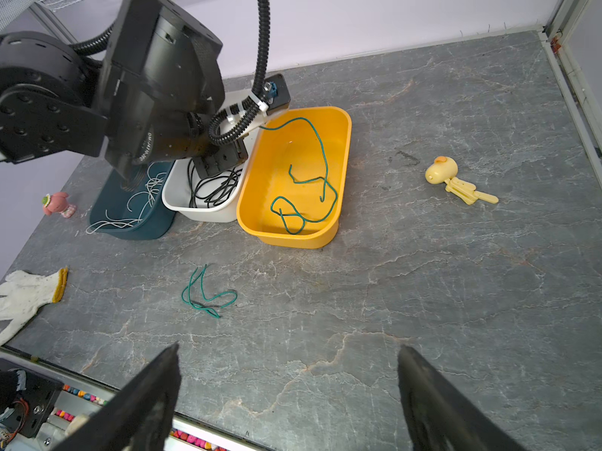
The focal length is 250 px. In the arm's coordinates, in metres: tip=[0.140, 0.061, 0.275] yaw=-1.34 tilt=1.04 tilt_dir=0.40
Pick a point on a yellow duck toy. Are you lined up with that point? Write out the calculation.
Yellow duck toy: at (443, 171)
Going straight down, the gripper lands at: (345, 374)
Offset right in the image ≈ 0.172 m
Offset up in the image ≈ 0.235 m
Image right, in the arm's axes = (cos(yaw), sin(yaw)) = (cos(-1.34), sin(-1.34)) = (0.229, -0.973)
Image up, in the arm's axes = (-sin(yaw), cos(yaw)) = (0.973, 0.229)
Move = offset right × image right + offset up × image up = 0.172 × (0.229, -0.973) + 0.235 × (0.973, 0.229) = (0.268, -0.114) m
New position = tip + move = (0.140, 0.061) + (0.268, -0.114) = (0.408, -0.053) m
Length of the move = √(0.268² + (-0.114)²) = 0.291 m
Lined up (within 0.02 m)? 0.291 ≥ 0.02, so no
